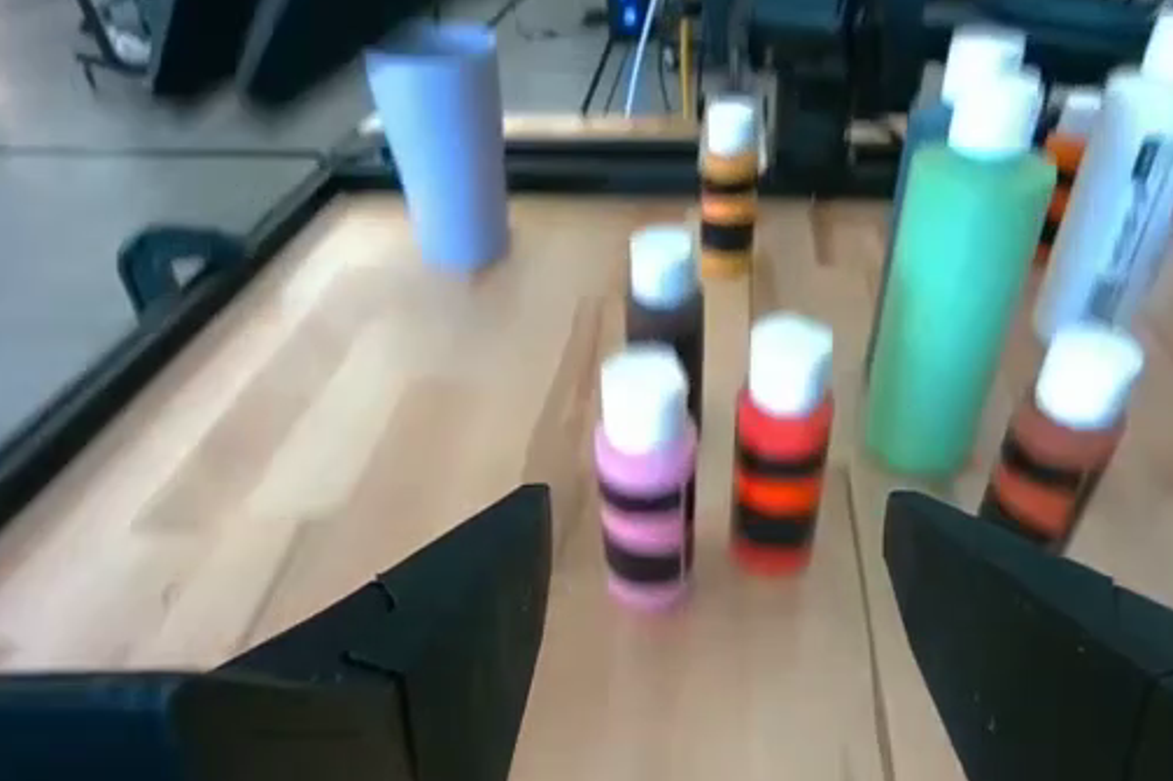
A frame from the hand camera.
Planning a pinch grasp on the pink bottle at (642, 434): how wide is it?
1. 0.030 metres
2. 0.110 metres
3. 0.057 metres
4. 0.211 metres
1.
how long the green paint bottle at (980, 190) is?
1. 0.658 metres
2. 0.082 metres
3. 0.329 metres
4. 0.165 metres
4.
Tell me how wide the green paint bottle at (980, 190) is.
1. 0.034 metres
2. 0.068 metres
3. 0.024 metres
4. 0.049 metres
4.
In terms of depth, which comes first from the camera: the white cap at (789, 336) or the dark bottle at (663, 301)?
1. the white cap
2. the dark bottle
1.
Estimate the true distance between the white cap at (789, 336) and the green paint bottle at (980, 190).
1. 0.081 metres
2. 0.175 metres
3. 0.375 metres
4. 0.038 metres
1.
